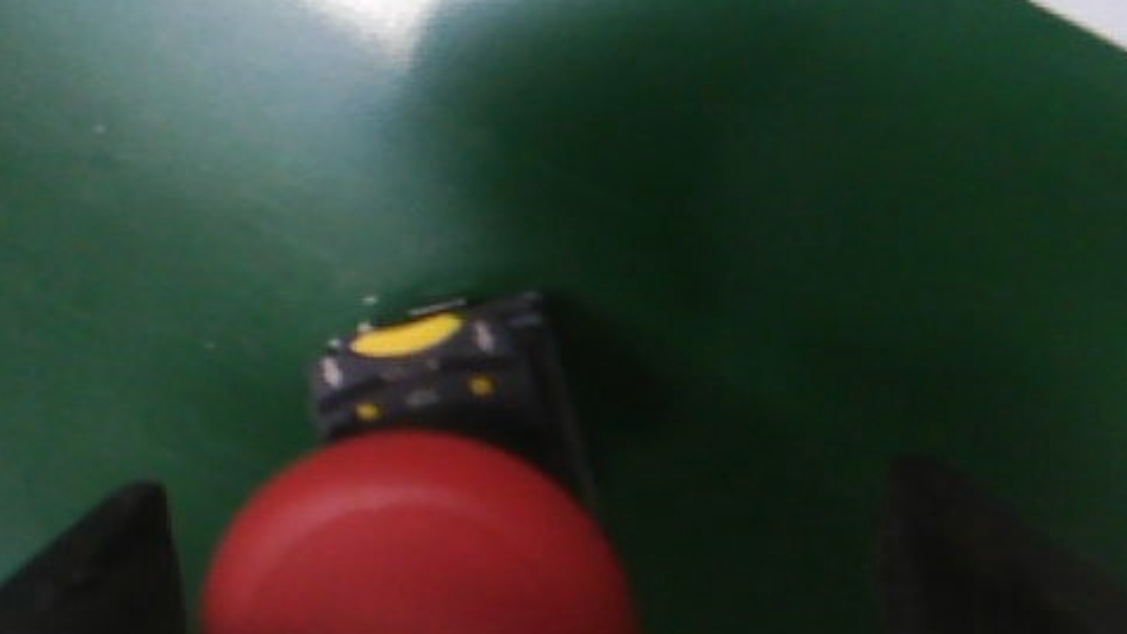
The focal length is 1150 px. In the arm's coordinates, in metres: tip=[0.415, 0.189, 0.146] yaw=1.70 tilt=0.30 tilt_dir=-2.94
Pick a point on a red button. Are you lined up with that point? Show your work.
Red button: at (421, 630)
Spot straight below the gripper: (545, 562)
Error right in the picture: about -0.010 m
Error up in the picture: about 0.001 m
Picture right, in the arm's axes = (cos(yaw), sin(yaw)) = (cos(1.70), sin(1.70)) = (-0.129, 0.992)
Picture up, in the arm's axes = (-sin(yaw), cos(yaw)) = (-0.992, -0.129)
Move = error right * picture right + error up * picture up = -0.010 * (-0.129, 0.992) + 0.001 * (-0.992, -0.129) = (0.000, -0.010) m
Goal = tip + move = (0.415, 0.189) + (0.000, -0.010) = (0.415, 0.179) m
Distance to move = sqrt(0.000^2 + (-0.010)^2) = 0.010 m
Lined up (within 0.02 m)? 0.010 < 0.02, so yes
